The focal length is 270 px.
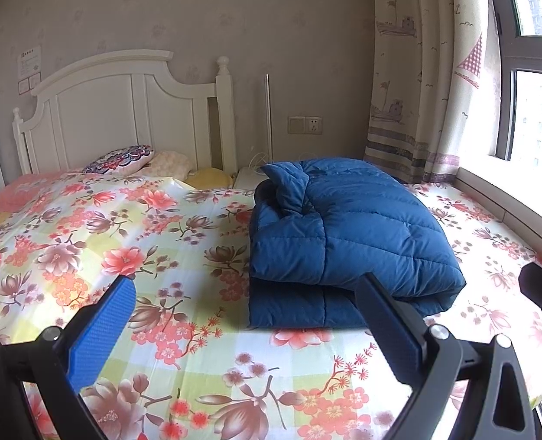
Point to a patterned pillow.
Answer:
(118,159)

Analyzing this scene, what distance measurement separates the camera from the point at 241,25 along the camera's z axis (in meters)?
1.016

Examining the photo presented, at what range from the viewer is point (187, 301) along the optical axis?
318mm

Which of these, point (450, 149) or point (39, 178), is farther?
point (39, 178)

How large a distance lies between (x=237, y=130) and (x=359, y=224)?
1111 mm

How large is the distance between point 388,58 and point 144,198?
101.7 cm

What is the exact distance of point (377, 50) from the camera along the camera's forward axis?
89.2 centimetres

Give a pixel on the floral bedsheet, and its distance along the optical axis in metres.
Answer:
(82,245), 0.357 metres

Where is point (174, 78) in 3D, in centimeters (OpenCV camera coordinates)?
(-46.0, -69.0, 111.7)

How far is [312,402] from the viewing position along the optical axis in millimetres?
202

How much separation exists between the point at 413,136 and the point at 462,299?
78.6cm

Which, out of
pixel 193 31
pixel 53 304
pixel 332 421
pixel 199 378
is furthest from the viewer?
pixel 193 31

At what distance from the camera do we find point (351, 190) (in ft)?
1.098

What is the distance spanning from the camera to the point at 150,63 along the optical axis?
1043 mm

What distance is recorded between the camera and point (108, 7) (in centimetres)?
89.0

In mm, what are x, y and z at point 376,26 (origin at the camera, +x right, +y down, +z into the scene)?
(473, -797, 849)

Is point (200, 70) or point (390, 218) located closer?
point (390, 218)

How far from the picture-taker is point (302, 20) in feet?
3.308

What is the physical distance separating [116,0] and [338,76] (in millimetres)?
1260
